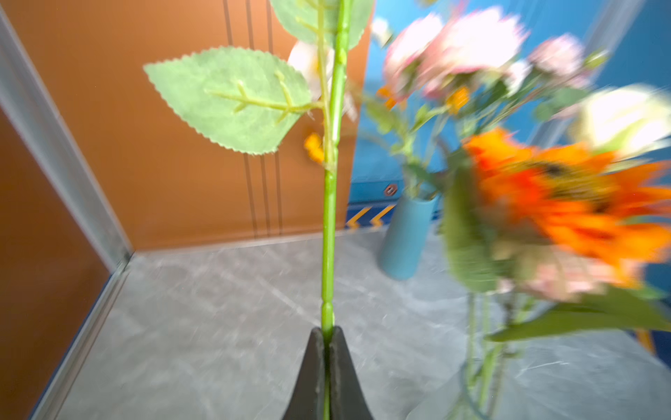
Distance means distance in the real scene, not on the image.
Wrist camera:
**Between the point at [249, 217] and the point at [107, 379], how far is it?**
Roughly 15.3 inches

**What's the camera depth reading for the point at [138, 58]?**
Roughly 16.5 inches

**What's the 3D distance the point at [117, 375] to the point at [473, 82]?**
Roughly 25.3 inches

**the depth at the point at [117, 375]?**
Roughly 15.9 inches

